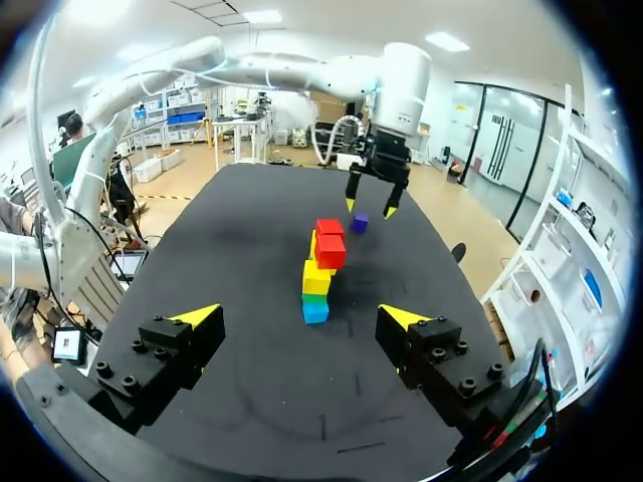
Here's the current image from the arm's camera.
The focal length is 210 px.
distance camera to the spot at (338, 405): 190 mm
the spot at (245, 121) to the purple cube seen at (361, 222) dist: 1990 mm
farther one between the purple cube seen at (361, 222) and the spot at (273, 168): the spot at (273, 168)
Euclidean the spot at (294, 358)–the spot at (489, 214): 3916 mm
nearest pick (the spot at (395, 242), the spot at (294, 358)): the spot at (294, 358)
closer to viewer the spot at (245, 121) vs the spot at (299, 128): the spot at (245, 121)
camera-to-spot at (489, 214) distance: 2593 mm
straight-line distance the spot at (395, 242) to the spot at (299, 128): 3944 mm
